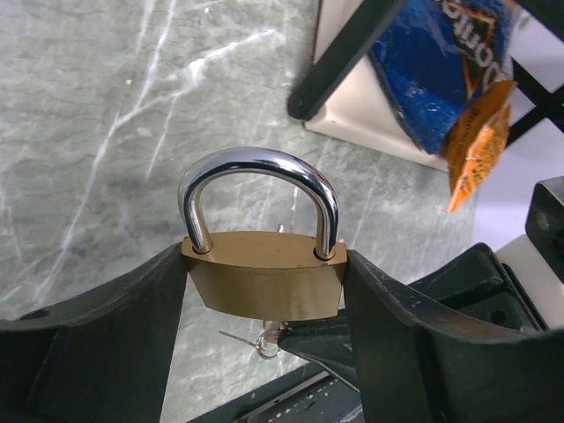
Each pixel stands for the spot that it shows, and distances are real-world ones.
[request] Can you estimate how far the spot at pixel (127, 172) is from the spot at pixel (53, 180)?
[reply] 39 mm
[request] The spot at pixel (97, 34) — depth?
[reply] 183 mm
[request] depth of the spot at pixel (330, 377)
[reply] 420 mm
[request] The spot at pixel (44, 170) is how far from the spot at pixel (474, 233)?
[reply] 812 mm
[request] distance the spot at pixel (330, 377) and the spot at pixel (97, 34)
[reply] 412 mm
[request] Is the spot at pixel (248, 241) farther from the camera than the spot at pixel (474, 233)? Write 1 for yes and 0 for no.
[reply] 0
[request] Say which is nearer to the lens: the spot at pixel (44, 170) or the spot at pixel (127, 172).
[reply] The spot at pixel (44, 170)
